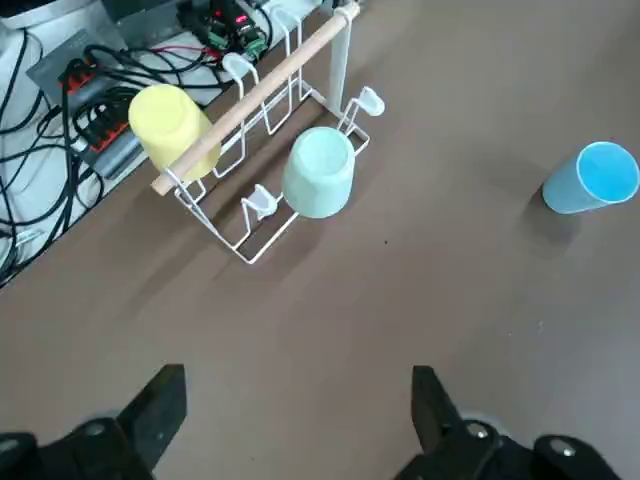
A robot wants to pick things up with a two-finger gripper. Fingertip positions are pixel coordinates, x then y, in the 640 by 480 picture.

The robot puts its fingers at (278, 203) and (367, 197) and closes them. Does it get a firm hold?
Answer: No

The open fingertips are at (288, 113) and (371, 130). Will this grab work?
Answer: No

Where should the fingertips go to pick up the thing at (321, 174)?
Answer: [[275, 164], [361, 178]]

